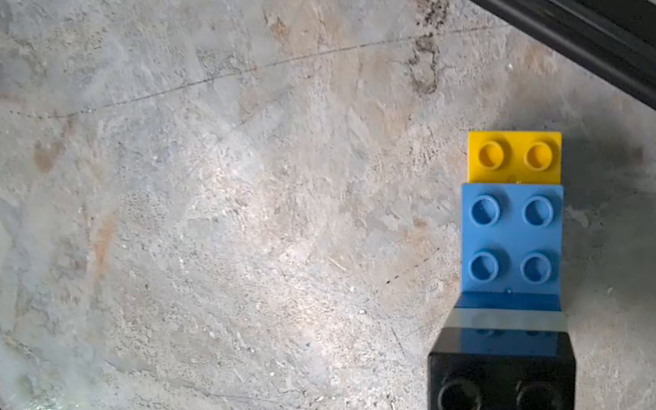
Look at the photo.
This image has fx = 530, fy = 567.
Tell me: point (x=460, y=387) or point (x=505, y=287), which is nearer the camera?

point (x=460, y=387)

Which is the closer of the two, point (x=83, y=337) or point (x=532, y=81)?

point (x=532, y=81)

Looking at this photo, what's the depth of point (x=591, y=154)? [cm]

19.6 centimetres

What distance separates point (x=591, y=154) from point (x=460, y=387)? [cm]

12.7 centimetres

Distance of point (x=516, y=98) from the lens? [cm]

20.4 centimetres

